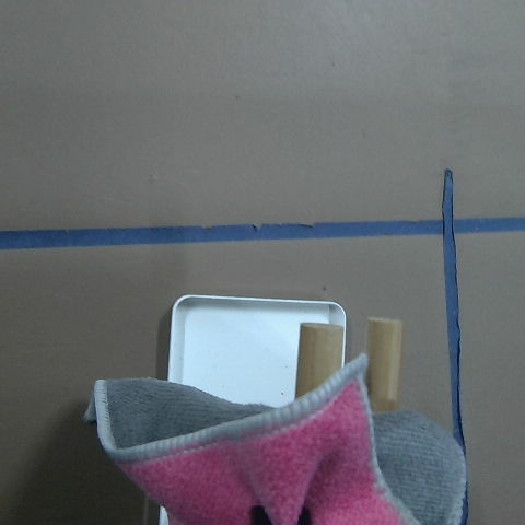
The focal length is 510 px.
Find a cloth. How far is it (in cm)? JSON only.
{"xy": [221, 462], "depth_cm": 13.7}
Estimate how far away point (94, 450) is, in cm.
28.3
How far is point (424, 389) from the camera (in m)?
0.34
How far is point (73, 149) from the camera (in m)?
0.28
